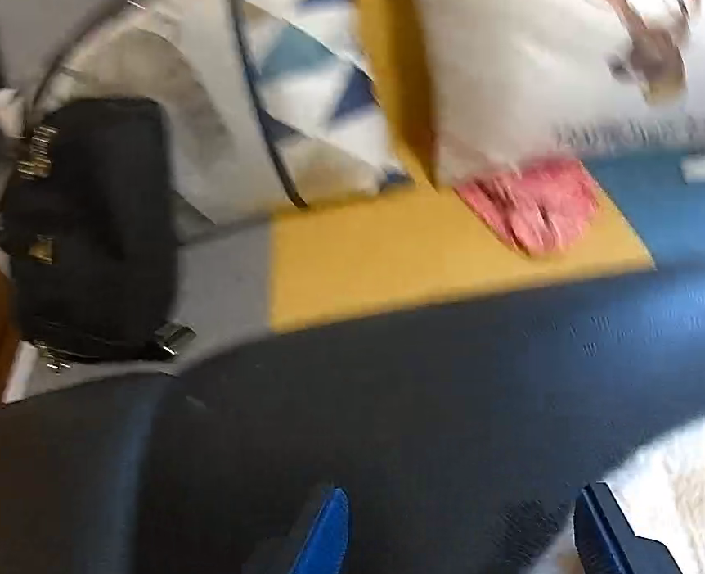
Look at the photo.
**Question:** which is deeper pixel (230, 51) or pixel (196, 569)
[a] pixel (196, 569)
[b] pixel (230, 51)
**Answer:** b

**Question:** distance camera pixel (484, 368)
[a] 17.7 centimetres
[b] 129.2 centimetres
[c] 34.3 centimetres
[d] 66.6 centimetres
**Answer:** a

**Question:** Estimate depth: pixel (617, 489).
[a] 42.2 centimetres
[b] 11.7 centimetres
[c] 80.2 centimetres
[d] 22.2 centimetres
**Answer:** b

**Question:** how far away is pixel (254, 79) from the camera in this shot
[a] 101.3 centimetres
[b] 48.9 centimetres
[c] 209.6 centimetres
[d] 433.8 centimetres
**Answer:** b

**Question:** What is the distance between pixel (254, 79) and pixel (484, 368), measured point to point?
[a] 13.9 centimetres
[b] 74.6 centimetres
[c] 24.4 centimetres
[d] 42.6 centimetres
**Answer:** d

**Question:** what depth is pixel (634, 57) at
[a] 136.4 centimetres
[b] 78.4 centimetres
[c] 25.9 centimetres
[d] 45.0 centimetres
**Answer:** d

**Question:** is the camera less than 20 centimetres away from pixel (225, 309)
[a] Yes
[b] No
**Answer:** b

